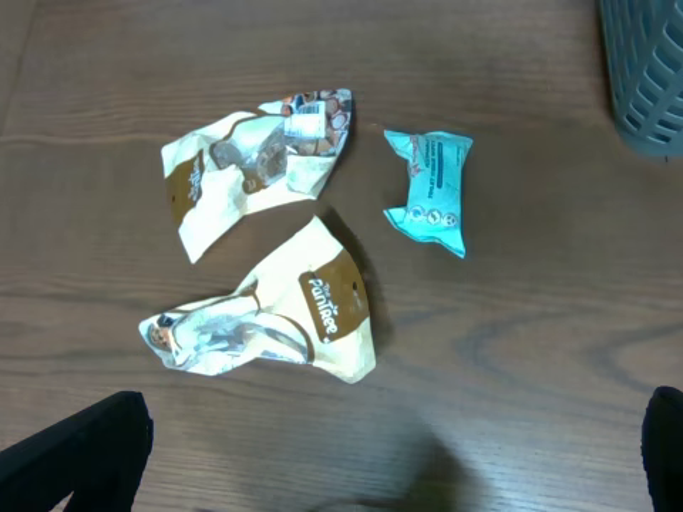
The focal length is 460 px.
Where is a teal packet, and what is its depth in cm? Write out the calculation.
Pixel: (429, 219)
Endpoints: (421, 242), (428, 133)
Size in the image = √((428 − 421)² + (242 − 133)²) = 109 px
Physical size ≈ 10.5 cm
Depth = focal length × physical size / size in the image = 460 × 10.5 / 109 = 44.3 cm
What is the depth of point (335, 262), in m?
0.420
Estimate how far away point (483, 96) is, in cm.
47.1
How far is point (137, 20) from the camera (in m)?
0.589
